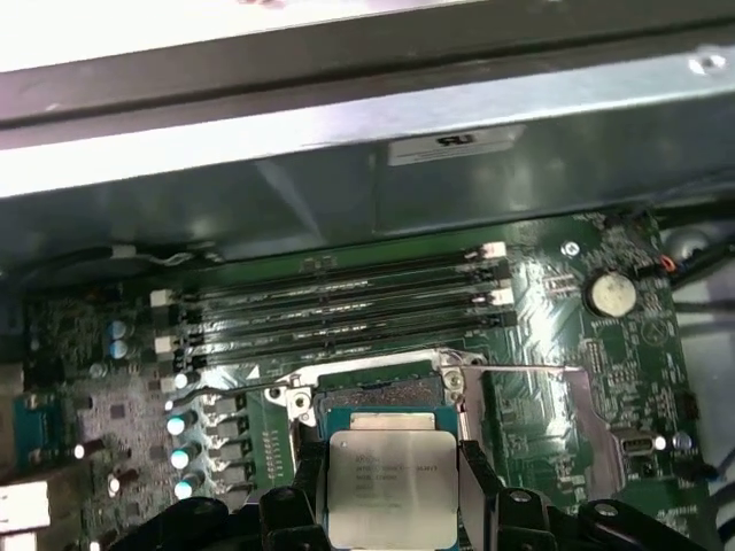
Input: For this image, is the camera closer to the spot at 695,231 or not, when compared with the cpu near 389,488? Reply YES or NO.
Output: NO
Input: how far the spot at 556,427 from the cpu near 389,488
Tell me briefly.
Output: ~9.9 centimeters
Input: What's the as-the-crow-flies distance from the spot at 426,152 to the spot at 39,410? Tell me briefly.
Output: Roughly 21.2 centimeters.
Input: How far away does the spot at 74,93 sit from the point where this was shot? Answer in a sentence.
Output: The spot at 74,93 sits about 6.7 centimeters away.
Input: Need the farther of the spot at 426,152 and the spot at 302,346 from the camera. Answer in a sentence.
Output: The spot at 302,346 lies farther out.
